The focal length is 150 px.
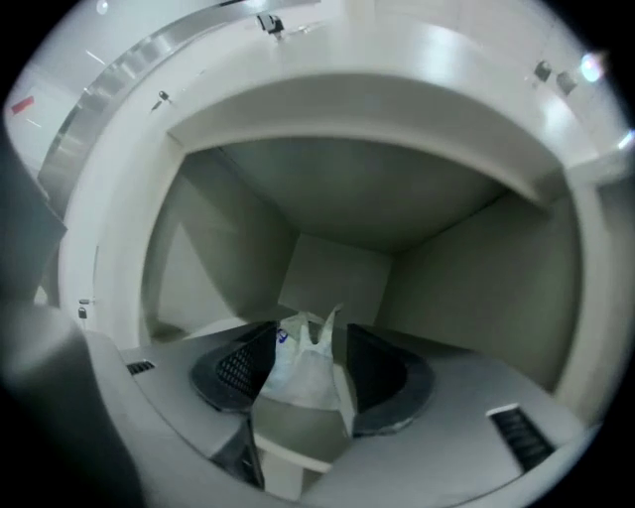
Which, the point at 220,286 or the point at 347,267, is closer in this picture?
the point at 220,286

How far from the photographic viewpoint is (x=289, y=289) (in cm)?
44.0

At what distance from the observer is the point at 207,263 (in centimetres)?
17.8

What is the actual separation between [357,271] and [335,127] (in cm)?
38.8

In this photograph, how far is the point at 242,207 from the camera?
0.211 m

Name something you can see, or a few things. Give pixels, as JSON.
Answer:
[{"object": "pale grey sheet-metal locker", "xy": [466, 288]}, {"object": "shelf", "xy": [290, 437]}]

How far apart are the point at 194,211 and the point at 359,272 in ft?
1.274

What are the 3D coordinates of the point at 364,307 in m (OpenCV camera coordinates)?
(0.136, 0.153, 0.396)

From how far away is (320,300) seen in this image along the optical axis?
0.420m

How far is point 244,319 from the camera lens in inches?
10.66

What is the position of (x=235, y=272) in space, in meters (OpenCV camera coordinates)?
(-0.138, 0.034, 0.239)

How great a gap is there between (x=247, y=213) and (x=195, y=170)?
4.27 inches

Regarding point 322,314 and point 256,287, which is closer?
point 256,287

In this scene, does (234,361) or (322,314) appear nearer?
(234,361)

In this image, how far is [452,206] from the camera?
116mm

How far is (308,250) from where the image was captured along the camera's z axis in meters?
0.445

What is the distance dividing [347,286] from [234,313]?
0.292 meters

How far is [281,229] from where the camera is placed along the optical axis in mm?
347
